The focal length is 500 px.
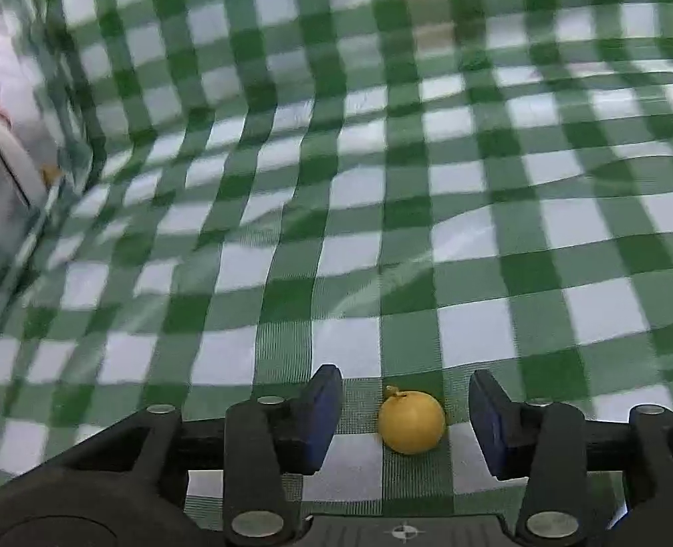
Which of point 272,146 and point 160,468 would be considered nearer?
point 160,468

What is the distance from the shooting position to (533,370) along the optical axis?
19.9cm

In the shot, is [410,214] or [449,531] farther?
[410,214]

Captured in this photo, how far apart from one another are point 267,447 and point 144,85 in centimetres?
42.4

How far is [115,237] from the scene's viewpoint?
0.335 metres

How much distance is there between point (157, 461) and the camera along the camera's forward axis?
7.5 cm

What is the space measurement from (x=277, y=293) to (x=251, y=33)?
24.8 cm

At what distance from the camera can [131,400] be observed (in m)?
0.238

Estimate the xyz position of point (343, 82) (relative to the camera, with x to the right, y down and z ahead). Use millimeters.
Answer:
(3, -161, 403)

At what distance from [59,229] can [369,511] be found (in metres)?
0.350

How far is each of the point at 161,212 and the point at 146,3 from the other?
0.196 m

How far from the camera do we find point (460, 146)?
31.4cm

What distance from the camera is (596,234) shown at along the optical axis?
0.234m

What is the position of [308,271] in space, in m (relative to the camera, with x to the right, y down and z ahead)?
(-0.015, -0.001, 0.270)

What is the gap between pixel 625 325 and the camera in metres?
0.195

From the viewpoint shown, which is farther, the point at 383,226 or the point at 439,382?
the point at 383,226

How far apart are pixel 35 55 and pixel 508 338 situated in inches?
17.46

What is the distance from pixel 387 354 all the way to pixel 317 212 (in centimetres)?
11.1

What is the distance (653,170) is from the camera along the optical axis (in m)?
0.252

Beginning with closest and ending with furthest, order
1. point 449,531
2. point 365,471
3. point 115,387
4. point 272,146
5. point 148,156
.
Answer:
point 449,531
point 365,471
point 115,387
point 272,146
point 148,156

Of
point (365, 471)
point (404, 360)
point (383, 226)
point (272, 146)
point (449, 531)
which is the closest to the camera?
point (449, 531)

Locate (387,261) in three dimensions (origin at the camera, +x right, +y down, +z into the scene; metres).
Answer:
(0.026, -0.006, 0.261)

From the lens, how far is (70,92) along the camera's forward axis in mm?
415
